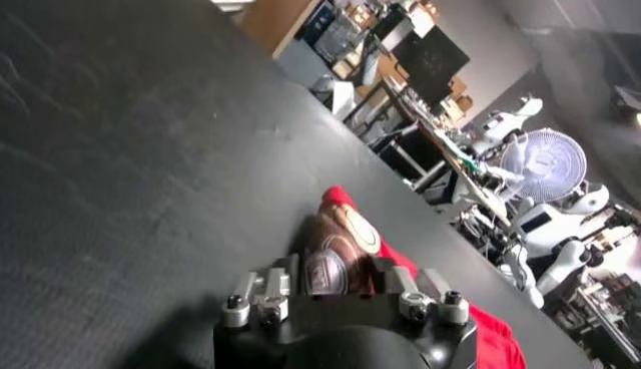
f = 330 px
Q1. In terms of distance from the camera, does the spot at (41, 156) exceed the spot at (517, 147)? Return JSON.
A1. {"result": false}

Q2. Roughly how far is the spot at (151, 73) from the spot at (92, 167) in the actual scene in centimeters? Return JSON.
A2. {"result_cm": 12.2}

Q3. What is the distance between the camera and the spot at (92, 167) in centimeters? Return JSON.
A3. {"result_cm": 15.9}

